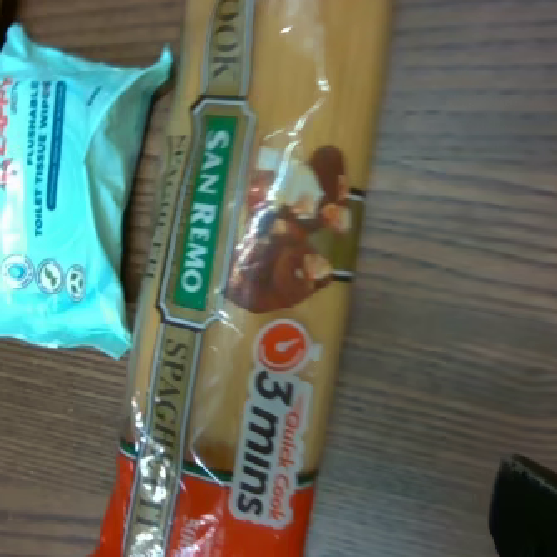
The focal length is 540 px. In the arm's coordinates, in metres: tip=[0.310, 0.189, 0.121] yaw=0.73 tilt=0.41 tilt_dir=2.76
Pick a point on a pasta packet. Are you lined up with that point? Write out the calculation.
Pasta packet: pixel (245, 295)
Spot straight below the gripper: (279, 368)
Offset right in the picture ~ -0.011 m
Offset up in the picture ~ 0.026 m
Picture right, in the arm's axes = (cos(yaw), sin(yaw)) = (cos(0.73), sin(0.73)) = (0.745, 0.667)
Picture up, in the arm's axes = (-sin(yaw), cos(yaw)) = (-0.667, 0.745)
Move = offset right * picture right + offset up * picture up = -0.011 * (0.745, 0.667) + 0.026 * (-0.667, 0.745) = (-0.026, 0.012) m
Goal = tip + move = (0.310, 0.189) + (-0.026, 0.012) = (0.284, 0.201) m
Length of the move = sqrt((-0.026)**2 + 0.012**2) = 0.029 m
Lined up (within 0.02 m)? 0.029 >= 0.02, so no
